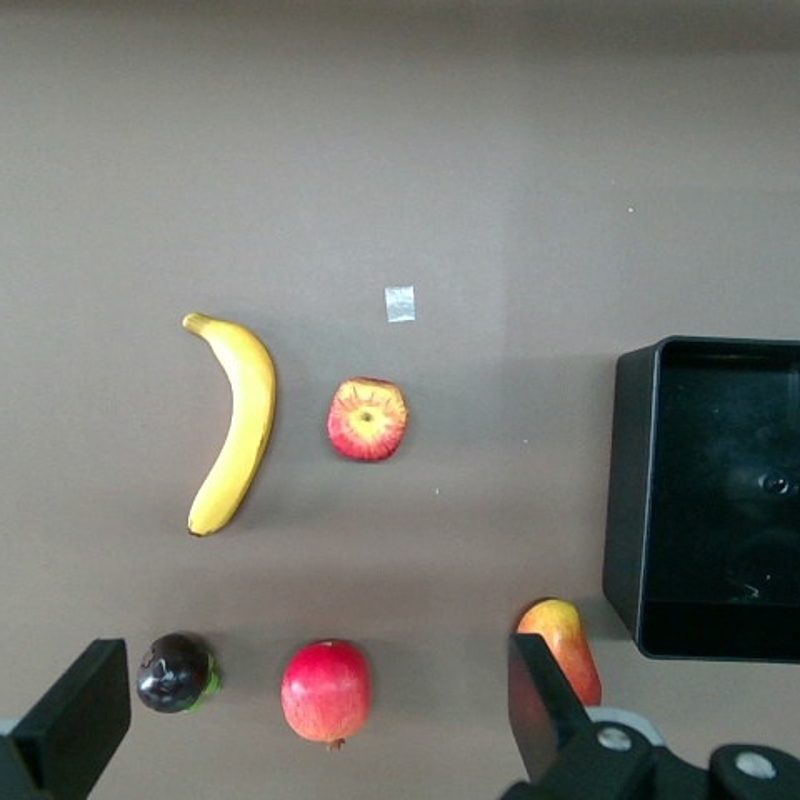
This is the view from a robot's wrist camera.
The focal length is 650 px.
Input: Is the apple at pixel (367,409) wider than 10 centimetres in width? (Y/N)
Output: N
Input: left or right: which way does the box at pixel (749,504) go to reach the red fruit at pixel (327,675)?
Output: Left
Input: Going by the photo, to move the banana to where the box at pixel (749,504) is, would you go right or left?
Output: Right
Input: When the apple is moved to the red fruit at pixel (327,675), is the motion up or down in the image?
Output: Down
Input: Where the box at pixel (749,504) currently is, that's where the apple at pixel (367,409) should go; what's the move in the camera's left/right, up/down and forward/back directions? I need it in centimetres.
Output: 34.0 centimetres to the right, 8.5 centimetres down and 6.0 centimetres forward
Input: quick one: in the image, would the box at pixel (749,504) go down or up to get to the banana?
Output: Up
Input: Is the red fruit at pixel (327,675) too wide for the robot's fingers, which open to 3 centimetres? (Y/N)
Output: Y
